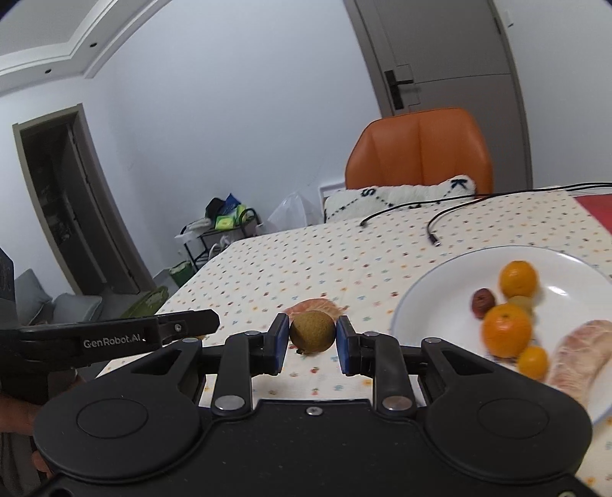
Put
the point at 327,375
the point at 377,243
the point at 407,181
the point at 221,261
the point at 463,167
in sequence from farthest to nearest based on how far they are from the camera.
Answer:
the point at 407,181 > the point at 463,167 > the point at 221,261 > the point at 377,243 > the point at 327,375

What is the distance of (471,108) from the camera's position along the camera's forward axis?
129.6 centimetres

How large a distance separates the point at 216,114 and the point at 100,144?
149.5 centimetres

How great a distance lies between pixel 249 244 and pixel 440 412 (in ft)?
1.888

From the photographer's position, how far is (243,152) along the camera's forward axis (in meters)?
1.840

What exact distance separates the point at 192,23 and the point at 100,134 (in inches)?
59.32

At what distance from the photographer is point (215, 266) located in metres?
0.551

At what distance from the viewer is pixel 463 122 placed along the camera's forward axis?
0.668 metres

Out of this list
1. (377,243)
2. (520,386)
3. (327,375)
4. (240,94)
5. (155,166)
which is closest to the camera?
(520,386)

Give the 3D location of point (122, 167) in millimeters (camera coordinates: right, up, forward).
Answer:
(-1847, 832, 2205)

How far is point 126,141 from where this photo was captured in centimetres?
204.8

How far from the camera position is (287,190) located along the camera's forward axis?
1.900 m

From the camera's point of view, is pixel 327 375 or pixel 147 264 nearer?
pixel 327 375

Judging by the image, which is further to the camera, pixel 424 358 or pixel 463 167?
pixel 463 167

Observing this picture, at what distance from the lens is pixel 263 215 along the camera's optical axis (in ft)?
6.694

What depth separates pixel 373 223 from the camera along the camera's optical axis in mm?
502

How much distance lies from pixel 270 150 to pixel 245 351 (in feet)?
6.120

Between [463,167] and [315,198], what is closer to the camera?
[463,167]

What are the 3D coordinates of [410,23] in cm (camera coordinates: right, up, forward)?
(53.5, 128.7, 114.4)

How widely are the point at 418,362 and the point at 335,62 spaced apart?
1.749 meters

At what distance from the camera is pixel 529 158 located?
1.288m

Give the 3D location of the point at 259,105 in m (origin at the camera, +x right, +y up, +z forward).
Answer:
(-0.356, 0.959, 1.649)

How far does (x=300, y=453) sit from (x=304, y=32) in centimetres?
188.1
